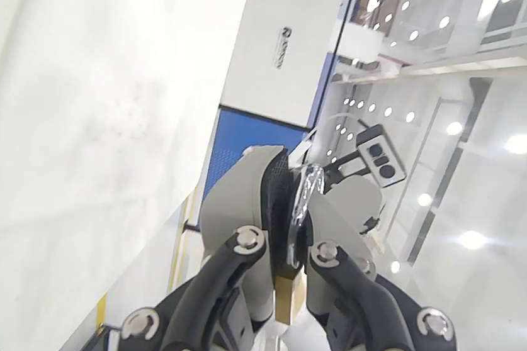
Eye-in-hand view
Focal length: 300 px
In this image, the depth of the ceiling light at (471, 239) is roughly 4255 millimetres.
